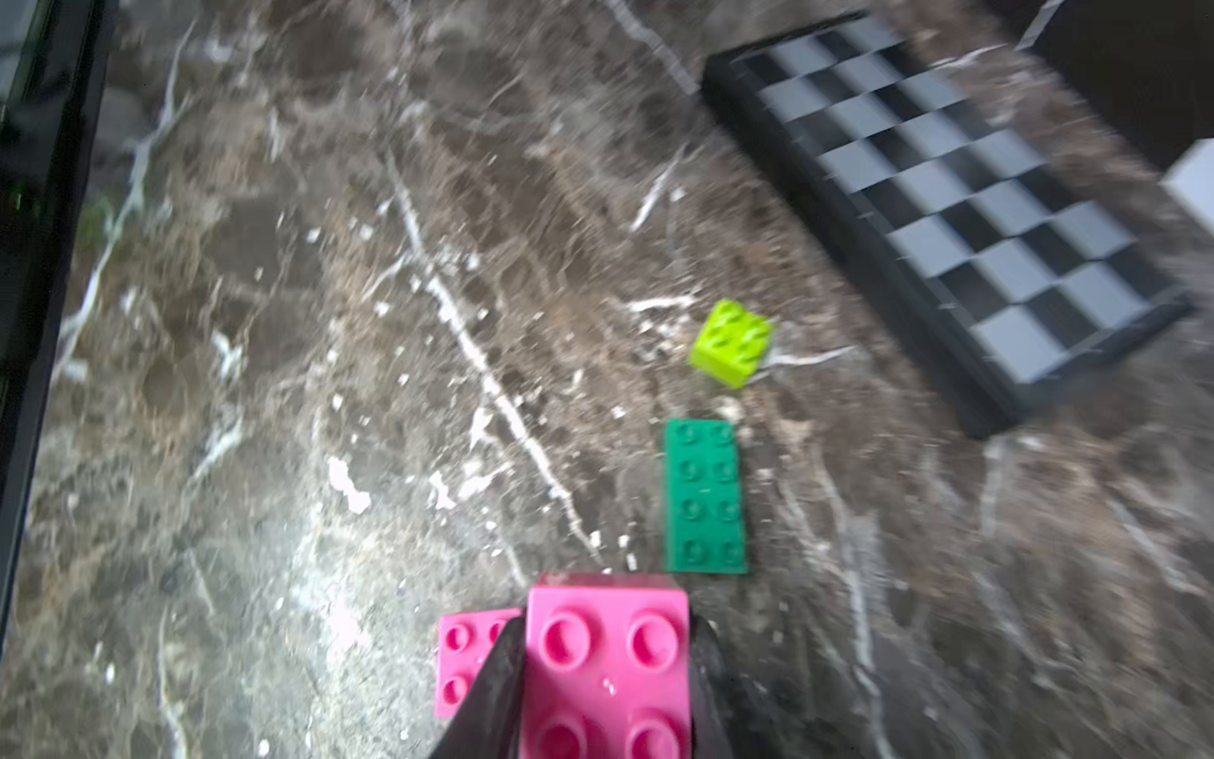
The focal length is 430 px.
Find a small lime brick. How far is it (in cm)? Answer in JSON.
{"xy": [731, 343], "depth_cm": 21.9}
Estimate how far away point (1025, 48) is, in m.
0.361
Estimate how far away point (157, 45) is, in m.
0.317
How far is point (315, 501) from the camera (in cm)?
20.0
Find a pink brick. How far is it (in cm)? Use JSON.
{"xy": [604, 684], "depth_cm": 7.9}
